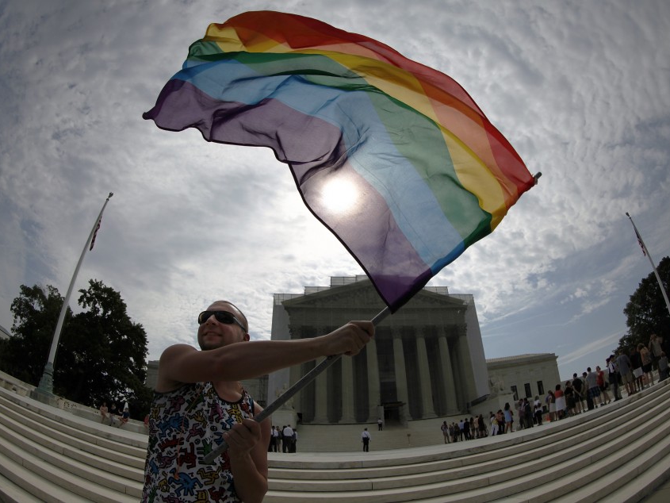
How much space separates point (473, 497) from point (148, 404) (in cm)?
3287

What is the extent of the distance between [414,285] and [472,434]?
24795 mm

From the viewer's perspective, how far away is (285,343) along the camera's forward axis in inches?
57.7

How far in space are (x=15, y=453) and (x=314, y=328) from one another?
116 ft

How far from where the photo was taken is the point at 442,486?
7.21 meters

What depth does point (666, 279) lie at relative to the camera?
42.6 m

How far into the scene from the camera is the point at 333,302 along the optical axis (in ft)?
140

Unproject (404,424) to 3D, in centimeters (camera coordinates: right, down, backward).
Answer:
(572, 1418, -3459)

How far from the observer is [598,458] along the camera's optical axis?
25.0 ft

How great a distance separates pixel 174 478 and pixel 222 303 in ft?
2.57

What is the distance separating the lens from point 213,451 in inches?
61.0

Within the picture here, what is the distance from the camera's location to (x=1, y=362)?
32.7 m

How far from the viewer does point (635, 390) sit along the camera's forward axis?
14855mm

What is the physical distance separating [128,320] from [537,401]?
1231 inches

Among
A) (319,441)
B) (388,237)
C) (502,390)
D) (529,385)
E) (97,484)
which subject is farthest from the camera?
(529,385)

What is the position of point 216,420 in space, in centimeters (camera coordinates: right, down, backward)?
(-46, 66, -165)

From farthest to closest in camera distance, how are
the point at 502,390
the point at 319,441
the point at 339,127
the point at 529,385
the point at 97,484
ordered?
the point at 529,385, the point at 502,390, the point at 319,441, the point at 97,484, the point at 339,127

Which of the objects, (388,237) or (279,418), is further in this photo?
(279,418)

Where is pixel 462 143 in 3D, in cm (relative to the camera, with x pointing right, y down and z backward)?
(93, -78, -306)

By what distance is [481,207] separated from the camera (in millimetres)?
2813

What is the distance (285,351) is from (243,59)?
2635 mm

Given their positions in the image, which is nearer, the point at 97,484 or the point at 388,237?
the point at 388,237

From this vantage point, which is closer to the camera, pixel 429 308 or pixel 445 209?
pixel 445 209
